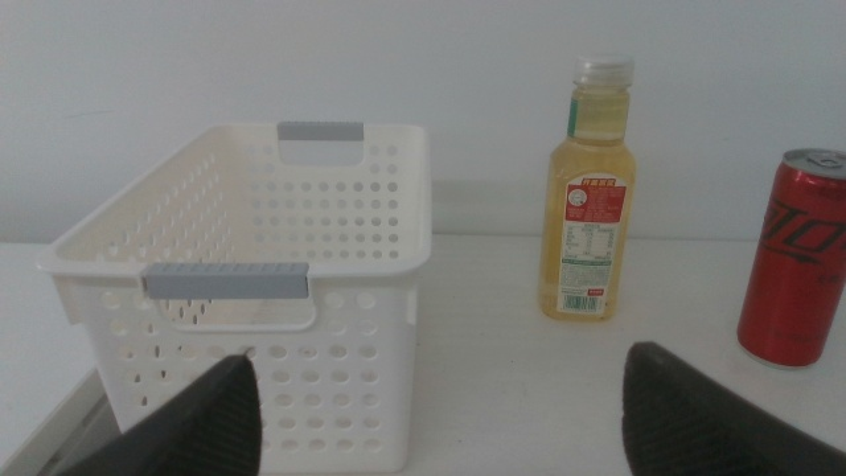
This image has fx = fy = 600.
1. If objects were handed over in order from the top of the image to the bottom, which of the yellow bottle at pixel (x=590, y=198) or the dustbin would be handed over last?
the dustbin
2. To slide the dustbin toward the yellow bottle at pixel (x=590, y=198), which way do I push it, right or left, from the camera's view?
right
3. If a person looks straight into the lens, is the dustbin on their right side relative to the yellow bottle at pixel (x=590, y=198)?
yes
